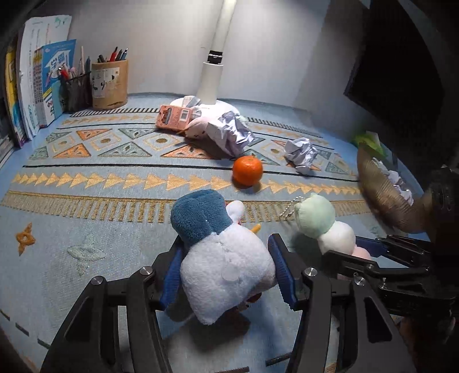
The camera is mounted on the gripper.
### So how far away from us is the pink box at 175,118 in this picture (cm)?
26.9 centimeters

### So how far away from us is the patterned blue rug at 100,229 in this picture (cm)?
13.6 centimeters

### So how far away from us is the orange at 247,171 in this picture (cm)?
20.8 centimeters

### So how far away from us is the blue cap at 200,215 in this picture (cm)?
9.6 centimeters

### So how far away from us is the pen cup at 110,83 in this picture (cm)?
27.3 centimeters

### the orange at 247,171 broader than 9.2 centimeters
No

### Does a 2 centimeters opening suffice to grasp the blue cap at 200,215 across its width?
No

